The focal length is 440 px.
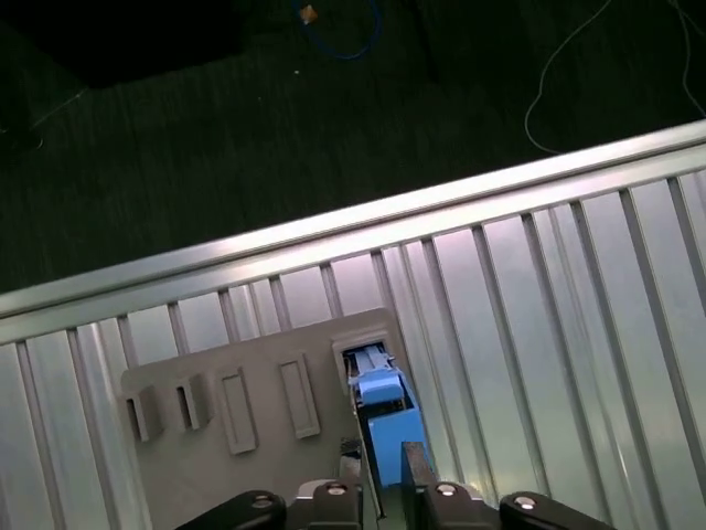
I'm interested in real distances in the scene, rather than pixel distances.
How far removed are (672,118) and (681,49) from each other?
20.3 centimetres

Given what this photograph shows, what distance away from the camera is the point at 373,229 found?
1.098ft

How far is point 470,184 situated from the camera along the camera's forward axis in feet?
1.097

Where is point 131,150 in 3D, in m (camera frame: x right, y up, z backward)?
(-0.596, 0.322, -1.165)

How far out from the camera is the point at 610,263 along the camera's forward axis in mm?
333

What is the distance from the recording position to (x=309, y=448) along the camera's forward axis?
1.033 feet

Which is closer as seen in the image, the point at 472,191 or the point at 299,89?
the point at 472,191

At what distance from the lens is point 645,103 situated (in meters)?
1.205

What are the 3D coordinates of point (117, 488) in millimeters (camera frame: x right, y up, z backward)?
(-175, -162, -321)

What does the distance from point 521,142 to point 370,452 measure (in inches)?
46.80

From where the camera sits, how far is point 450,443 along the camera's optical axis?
327 millimetres

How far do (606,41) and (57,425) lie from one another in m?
1.499

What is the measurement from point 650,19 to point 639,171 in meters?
1.252

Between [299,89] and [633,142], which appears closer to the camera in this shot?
[633,142]

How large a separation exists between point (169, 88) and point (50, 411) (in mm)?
1076

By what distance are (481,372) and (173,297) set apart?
0.785 ft

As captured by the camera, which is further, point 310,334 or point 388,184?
point 388,184

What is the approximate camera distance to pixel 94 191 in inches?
45.65

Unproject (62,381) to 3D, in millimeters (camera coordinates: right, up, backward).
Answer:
(-219, -83, -324)

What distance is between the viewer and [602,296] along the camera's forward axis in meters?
0.333

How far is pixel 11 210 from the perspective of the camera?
1.158 meters
